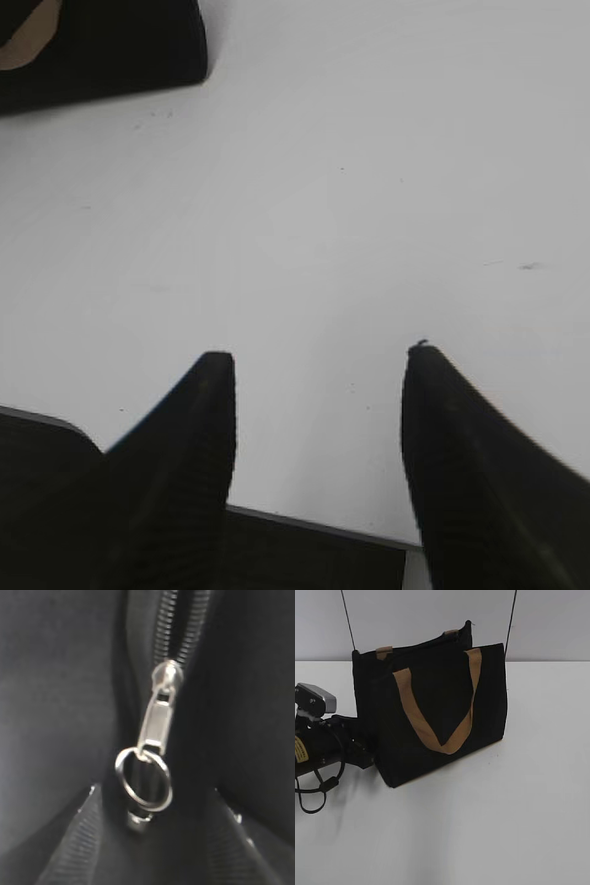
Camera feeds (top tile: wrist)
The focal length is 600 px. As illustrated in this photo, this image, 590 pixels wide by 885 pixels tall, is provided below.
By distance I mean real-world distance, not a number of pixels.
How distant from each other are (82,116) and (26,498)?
265mm

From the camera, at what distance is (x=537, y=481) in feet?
0.243

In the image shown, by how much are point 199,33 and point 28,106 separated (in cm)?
13.4

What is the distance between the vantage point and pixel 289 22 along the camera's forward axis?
49.3cm

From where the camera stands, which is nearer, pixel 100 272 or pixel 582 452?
pixel 582 452

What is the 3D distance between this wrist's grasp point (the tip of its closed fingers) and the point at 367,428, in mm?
218

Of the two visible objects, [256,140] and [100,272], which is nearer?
[100,272]

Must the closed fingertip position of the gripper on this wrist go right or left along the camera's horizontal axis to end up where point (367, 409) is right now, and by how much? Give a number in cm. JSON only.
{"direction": "right", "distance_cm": 3.4}

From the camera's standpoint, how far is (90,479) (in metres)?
0.078

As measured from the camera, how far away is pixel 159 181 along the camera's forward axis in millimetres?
414

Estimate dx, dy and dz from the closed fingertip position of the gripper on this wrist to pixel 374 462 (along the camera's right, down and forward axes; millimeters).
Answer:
(37, 68, 200)

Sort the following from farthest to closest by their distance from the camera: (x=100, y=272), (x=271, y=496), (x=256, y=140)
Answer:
(x=256, y=140) > (x=100, y=272) > (x=271, y=496)

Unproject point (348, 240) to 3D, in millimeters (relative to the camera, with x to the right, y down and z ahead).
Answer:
(35, -36, 391)

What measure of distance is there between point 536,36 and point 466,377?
31.6cm

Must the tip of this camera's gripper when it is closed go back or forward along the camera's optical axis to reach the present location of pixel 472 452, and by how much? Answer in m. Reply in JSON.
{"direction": "back", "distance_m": 0.041}

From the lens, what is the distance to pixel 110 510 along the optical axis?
7.0cm

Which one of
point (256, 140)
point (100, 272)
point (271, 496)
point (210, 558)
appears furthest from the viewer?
point (256, 140)

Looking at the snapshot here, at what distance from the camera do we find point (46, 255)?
0.385 metres

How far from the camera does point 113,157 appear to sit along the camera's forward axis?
1.392ft

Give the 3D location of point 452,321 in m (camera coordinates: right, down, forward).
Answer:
(0.095, 0.016, 0.363)

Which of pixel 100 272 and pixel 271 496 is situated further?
pixel 100 272

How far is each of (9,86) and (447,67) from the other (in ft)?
1.058

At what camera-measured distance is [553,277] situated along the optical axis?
0.378 metres

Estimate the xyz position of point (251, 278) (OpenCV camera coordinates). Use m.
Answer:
(-0.027, -0.010, 0.376)

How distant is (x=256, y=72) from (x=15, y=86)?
6.69 inches

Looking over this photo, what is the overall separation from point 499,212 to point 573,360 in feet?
0.365

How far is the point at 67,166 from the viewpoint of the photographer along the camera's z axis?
0.420 metres
